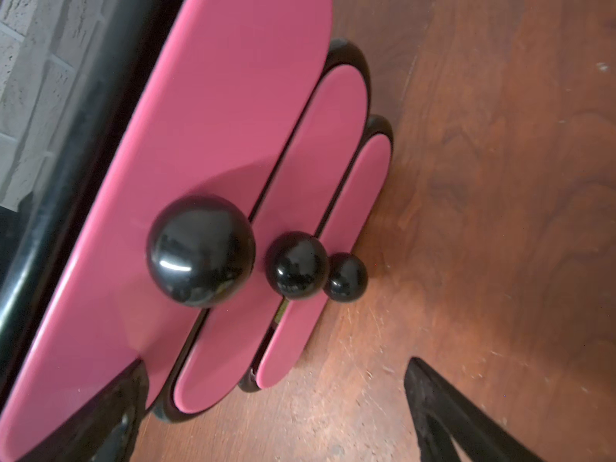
Q: Aligning with the top knob @ column 200, row 251. Lateral correction? Vertical correction, in metres?
A: 0.021 m left / 0.052 m up.
